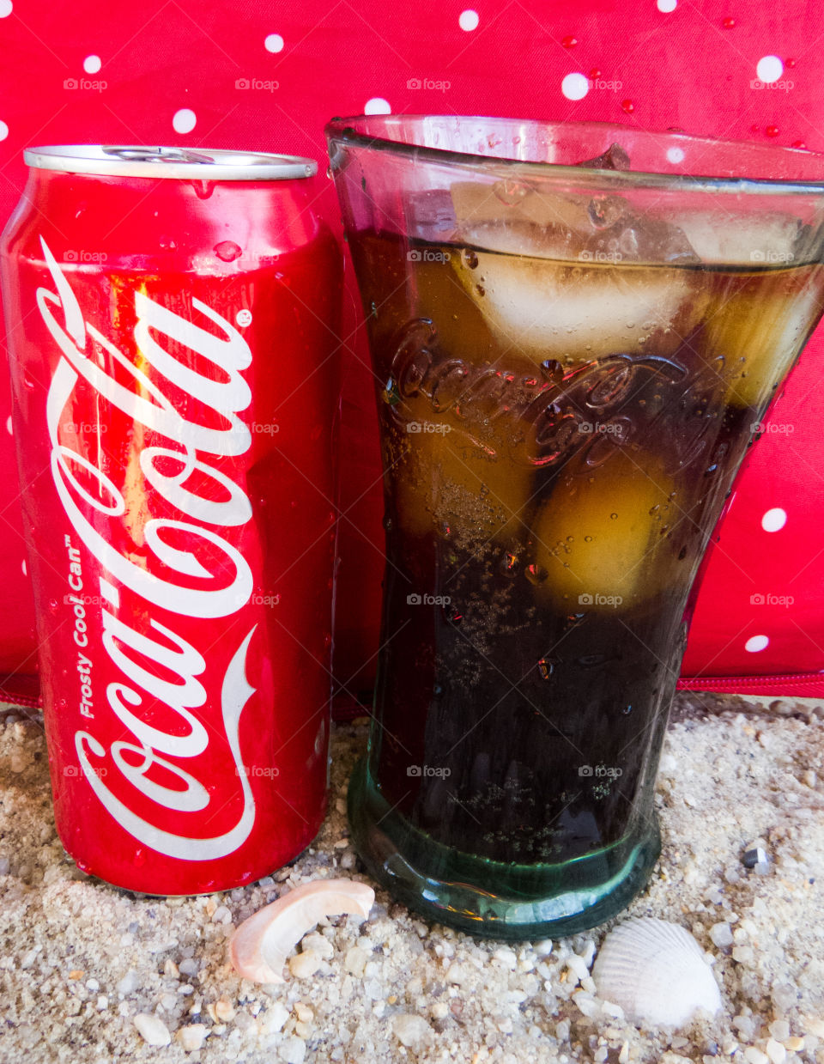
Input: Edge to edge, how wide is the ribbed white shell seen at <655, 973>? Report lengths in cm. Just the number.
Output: 2.0
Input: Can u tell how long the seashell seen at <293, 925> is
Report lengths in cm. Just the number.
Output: 3.0
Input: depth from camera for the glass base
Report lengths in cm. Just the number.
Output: 25.7
